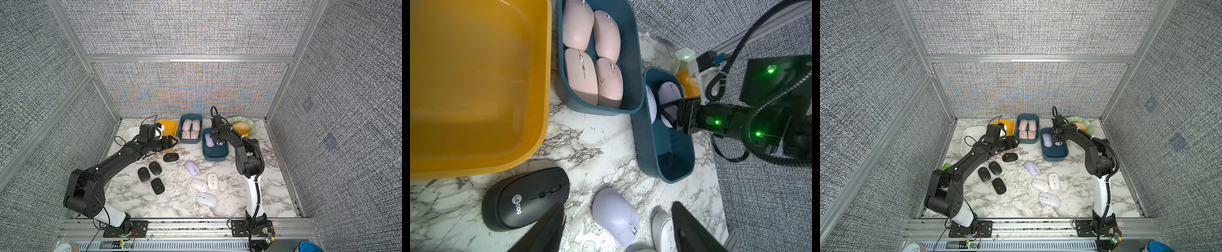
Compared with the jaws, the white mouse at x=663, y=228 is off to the right.
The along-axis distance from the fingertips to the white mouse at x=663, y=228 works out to 11.4 cm.
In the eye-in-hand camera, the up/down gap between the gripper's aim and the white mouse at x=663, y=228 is 22.5 cm down.
